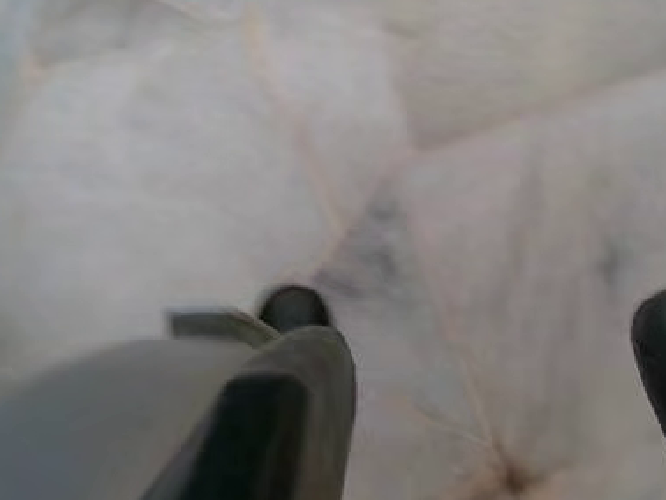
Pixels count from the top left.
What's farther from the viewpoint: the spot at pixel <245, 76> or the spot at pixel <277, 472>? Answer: The spot at pixel <245, 76>
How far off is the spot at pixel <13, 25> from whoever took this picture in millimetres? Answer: About 614 millimetres
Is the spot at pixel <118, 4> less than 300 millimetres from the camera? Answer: No
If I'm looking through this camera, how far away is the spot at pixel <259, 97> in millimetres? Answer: About 610 millimetres
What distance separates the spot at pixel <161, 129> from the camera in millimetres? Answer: About 614 millimetres
